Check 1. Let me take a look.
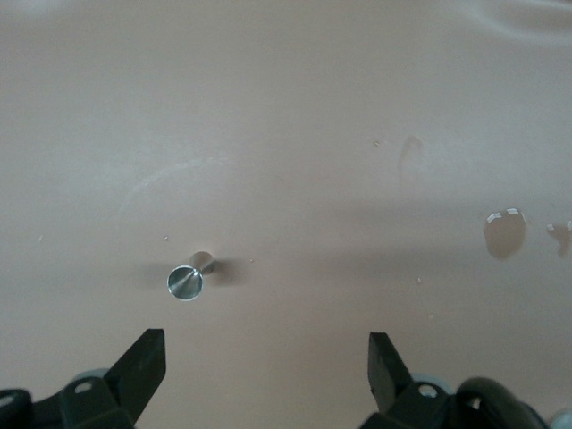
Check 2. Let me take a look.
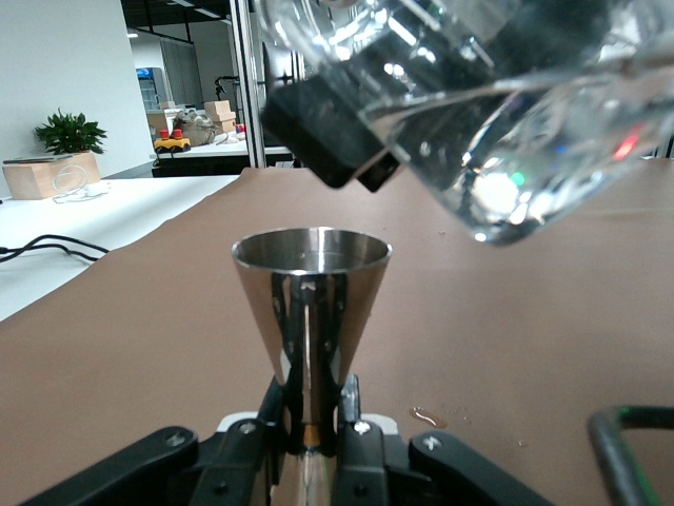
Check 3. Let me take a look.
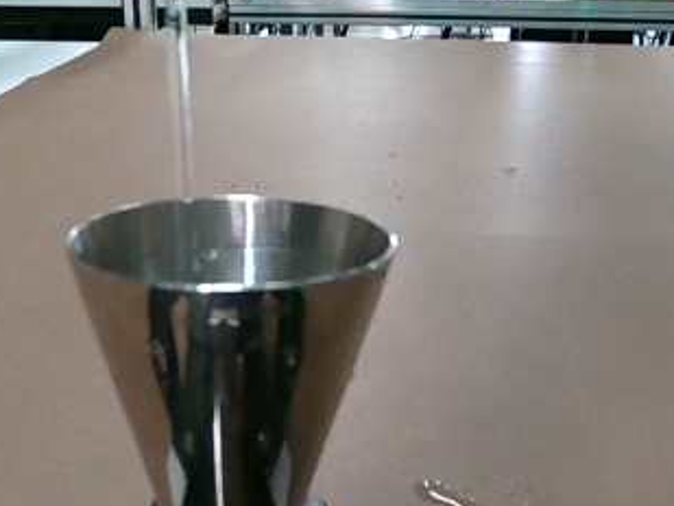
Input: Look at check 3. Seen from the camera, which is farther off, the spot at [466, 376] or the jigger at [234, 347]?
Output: the spot at [466, 376]
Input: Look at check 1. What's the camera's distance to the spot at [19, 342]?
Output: around 58.1 centimetres
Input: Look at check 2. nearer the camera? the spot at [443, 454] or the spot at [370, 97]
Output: the spot at [443, 454]
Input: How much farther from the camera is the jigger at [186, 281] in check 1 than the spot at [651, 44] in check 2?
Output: 35.2 centimetres
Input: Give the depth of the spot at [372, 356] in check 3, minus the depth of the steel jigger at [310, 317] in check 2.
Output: 29.6 centimetres
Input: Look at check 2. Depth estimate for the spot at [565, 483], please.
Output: around 24.2 centimetres
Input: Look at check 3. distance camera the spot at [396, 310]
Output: around 44.3 centimetres
